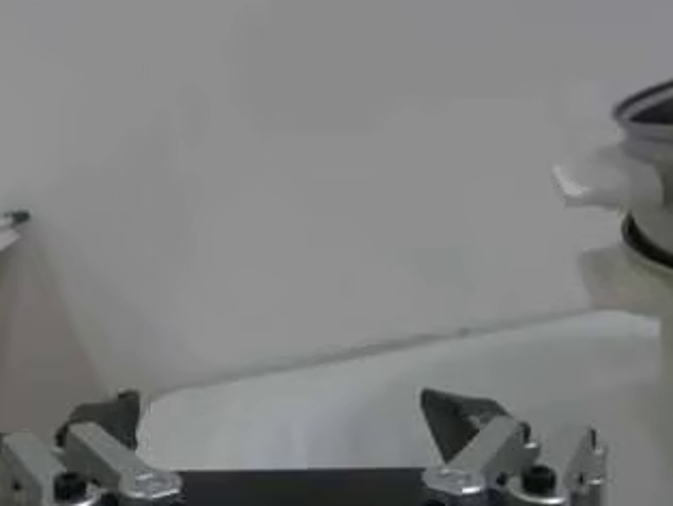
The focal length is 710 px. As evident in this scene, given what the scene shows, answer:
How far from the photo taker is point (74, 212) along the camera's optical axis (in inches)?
27.50

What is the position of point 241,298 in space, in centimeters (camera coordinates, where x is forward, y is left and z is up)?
(72.1, 9.9, -4.6)

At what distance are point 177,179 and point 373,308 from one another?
0.235 metres

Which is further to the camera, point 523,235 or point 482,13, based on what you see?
point 523,235

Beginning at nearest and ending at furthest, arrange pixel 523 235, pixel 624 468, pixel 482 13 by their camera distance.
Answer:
pixel 624 468
pixel 482 13
pixel 523 235

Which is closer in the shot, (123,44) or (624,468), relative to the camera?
(624,468)

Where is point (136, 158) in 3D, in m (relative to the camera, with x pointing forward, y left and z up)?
(0.685, 0.200, 0.094)

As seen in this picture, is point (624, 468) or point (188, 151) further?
point (188, 151)

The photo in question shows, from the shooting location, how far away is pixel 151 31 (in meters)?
0.655

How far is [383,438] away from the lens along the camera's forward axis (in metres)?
0.563

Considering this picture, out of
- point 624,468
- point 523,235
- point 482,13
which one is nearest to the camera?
point 624,468

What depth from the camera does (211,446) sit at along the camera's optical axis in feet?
1.961

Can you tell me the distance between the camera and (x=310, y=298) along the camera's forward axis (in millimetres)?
721

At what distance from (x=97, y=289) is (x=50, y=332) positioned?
76 millimetres

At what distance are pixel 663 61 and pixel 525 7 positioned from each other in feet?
0.429

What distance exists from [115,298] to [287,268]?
18.5 centimetres

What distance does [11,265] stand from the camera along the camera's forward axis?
0.713 meters

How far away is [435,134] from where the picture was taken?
68.1 centimetres

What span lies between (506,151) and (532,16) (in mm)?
122

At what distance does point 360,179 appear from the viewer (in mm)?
691

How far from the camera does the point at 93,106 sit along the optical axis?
672 mm

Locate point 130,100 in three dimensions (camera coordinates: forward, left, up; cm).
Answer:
(67.1, 20.3, 15.0)

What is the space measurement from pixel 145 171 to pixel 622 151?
44.6 cm
